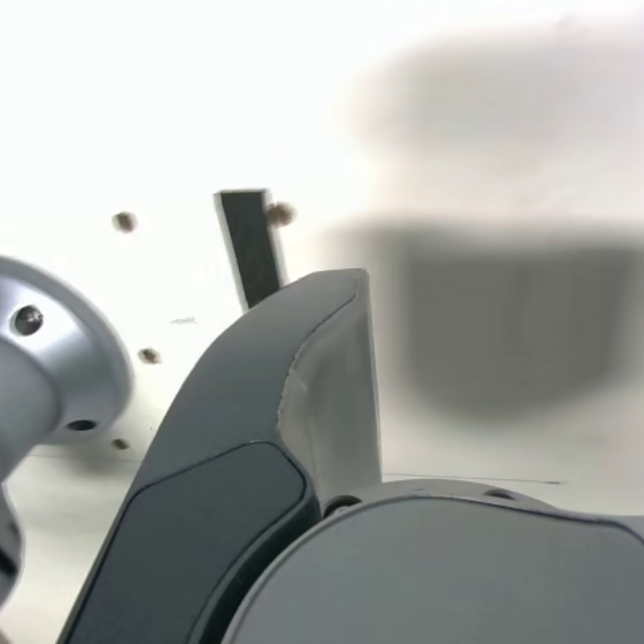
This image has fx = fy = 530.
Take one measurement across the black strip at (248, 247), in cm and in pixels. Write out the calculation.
True size ≈ 1.8 cm
Opposite edges: (231, 251), (273, 243)
Size in pixels = √((273 − 231)² + (251 − 243)²) = 43 px
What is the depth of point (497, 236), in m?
0.190
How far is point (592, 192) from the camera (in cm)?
17.7
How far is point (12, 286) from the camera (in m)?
0.216
